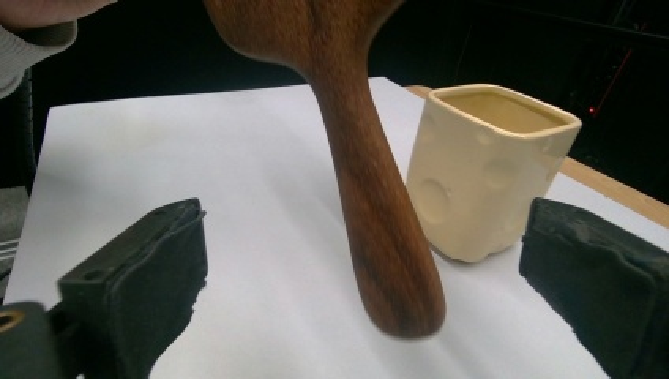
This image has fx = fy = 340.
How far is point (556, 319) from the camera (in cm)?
22.4
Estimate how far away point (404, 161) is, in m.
0.381
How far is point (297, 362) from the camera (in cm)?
18.8
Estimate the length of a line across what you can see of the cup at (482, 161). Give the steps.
Real size ≈ 13.4 cm
Edge pixels: (443, 253), (513, 90)
Apparent size = √((513 − 443)² + (253 − 90)²) = 177 px
